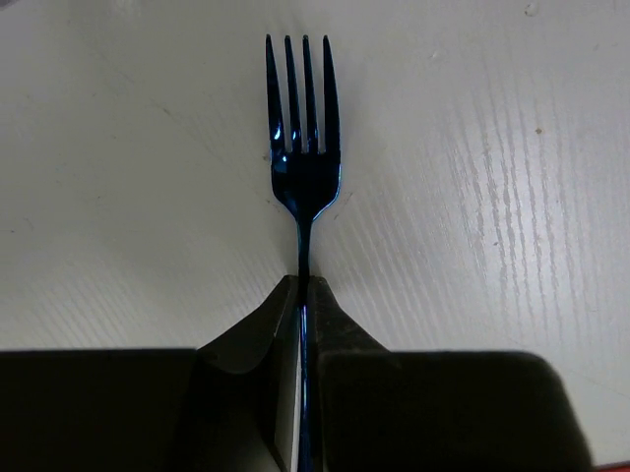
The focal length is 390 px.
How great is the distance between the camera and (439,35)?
0.373 ft

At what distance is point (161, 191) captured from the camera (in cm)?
14.0

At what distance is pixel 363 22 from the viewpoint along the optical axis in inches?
4.48

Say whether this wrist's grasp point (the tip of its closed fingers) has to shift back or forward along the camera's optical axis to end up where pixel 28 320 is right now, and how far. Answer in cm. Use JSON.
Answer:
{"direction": "forward", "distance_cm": 2.1}

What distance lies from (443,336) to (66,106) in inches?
6.43

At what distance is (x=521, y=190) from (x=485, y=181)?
0.013 meters

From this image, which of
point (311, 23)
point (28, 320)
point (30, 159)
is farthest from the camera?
point (28, 320)

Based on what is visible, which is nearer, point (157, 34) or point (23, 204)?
point (157, 34)

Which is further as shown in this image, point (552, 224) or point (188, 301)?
point (188, 301)

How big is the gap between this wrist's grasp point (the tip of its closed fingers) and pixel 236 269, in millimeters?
26

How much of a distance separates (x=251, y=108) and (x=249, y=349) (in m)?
0.082

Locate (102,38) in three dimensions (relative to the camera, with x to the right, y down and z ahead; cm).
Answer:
(-6.8, -6.5, 12.1)

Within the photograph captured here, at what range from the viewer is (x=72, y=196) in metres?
0.144

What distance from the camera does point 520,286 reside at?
0.144 metres

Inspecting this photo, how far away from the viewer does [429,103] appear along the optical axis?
122 millimetres

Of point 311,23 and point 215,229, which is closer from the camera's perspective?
point 311,23

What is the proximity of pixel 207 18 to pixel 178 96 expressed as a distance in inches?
1.02

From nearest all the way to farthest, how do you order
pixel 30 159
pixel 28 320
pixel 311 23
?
pixel 311 23, pixel 30 159, pixel 28 320

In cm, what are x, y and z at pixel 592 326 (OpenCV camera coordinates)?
(10.7, 3.3, 14.9)

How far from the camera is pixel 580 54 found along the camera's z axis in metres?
0.113

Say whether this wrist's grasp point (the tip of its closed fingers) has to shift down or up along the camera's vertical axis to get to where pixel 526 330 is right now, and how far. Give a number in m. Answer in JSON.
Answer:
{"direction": "down", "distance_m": 0.019}

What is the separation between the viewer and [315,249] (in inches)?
5.69

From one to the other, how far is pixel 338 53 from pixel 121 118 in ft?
0.250

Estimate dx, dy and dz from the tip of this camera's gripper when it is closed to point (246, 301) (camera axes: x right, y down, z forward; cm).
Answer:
(-2.3, 0.8, 0.7)

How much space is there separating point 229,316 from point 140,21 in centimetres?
11.0

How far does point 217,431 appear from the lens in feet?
0.150

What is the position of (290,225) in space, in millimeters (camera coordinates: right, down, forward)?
(-10, -6, 142)
